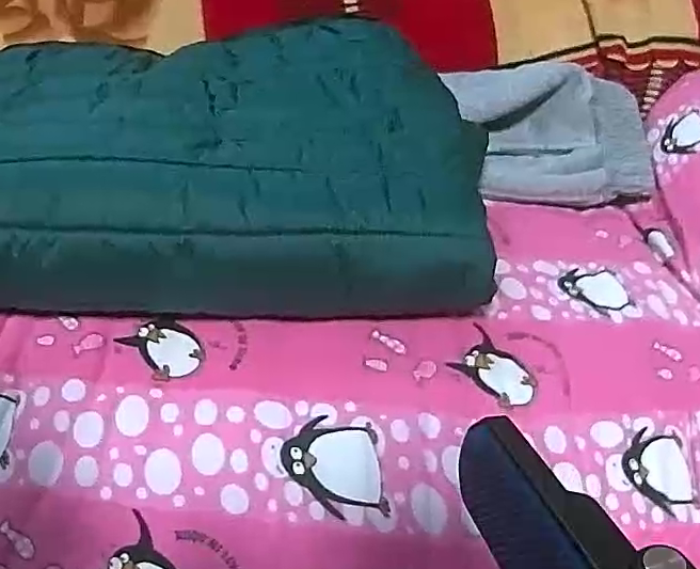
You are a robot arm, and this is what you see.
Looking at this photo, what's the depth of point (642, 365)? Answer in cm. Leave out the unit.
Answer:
34.9
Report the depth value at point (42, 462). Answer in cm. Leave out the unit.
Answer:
26.7
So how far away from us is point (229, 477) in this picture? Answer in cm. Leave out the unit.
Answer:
27.6
